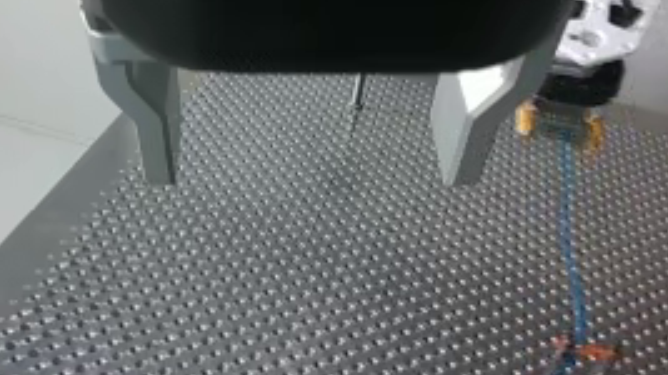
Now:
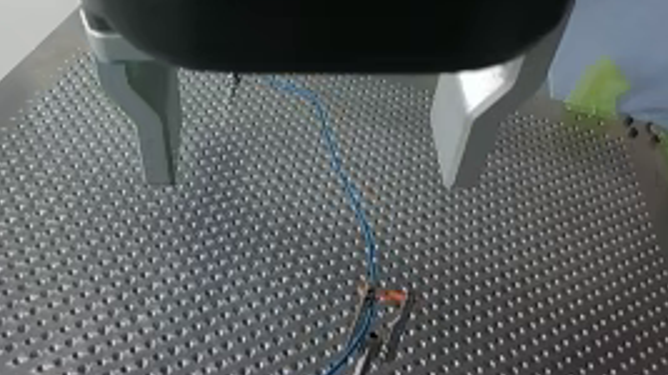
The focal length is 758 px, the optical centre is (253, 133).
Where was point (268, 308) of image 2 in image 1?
[419, 354]
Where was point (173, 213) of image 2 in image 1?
[307, 248]
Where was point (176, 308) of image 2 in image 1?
[319, 352]
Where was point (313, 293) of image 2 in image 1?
[467, 338]
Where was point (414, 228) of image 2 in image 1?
[568, 265]
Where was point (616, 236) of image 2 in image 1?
out of view
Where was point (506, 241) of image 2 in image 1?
out of view
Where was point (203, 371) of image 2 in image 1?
out of view
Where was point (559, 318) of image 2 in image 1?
out of view
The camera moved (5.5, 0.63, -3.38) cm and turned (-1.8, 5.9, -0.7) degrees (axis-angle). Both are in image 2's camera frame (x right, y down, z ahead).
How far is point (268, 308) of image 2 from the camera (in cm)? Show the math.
Same point in image 1: (419, 354)
Lens distortion: small
Corrected for the turn = (419, 354) rotated by (1.8, -5.9, 0.7) degrees = (335, 326)
Disparity in x = 335 − 268 = 67 px
Pixels from centre = 335 − 253 = 82 px
Depth = (focal length × move right − pixels from centre × move ahead) ÷ disparity = (758 × 5.5 − 82 × (-3.38)) ÷ 67 = (4169 − (-277.16)) ÷ 67 = 4446.16 ÷ 67 = 66.4 cm
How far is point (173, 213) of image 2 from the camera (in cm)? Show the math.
Same point in image 1: (307, 248)
Lens distortion: small
Corrected for the turn = (307, 248) rotated by (1.8, -5.9, 0.7) degrees = (228, 224)
Disparity in x = 228 − 173 = 55 px
Pixels from centre = 228 − 253 = -25 px
Depth = (focal length × move right − pixels from centre × move ahead) ÷ disparity = (758 × 5.5 − (-25) × (-3.38)) ÷ 55 = (4169 − 84.5) ÷ 55 = 4084.5 ÷ 55 = 74.3 cm
